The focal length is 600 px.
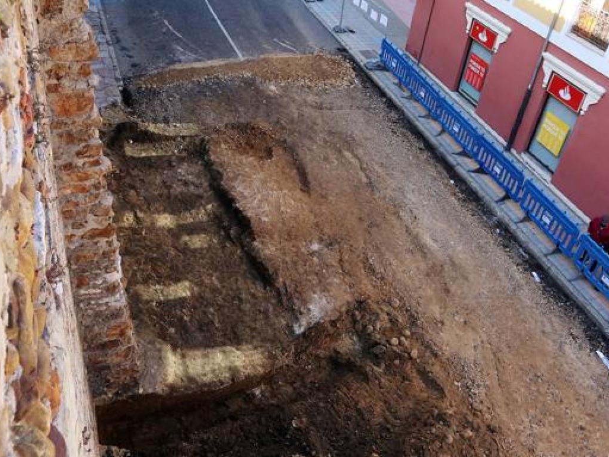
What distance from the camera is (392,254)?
33.9 feet

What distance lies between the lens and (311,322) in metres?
8.70

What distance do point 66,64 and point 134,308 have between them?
4.04 metres

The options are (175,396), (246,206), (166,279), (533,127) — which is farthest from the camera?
(533,127)

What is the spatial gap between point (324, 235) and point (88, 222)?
532cm

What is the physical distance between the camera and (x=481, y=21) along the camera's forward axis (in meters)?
14.1

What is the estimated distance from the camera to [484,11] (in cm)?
1407

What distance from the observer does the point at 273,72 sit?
1587 centimetres

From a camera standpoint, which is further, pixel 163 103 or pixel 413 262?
pixel 163 103

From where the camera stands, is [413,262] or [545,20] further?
[545,20]

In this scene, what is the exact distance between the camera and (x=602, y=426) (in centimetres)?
812

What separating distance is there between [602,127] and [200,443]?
30.0 ft

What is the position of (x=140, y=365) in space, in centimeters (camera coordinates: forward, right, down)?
(723, -199, 167)

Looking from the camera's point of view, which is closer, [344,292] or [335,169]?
[344,292]

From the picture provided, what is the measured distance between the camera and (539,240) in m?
11.3

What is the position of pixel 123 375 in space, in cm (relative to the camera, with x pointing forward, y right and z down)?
(682, -208, 168)

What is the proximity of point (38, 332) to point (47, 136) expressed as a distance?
269 centimetres

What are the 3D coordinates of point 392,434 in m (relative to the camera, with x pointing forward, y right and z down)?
(7.24, 1.07, 2.51)

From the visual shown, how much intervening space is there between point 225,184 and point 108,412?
516 centimetres

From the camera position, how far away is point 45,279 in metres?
2.76

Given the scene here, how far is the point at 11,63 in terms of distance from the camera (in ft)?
7.94

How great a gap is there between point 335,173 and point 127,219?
430 centimetres

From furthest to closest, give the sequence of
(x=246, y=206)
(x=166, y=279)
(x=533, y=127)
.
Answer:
(x=533, y=127) → (x=246, y=206) → (x=166, y=279)
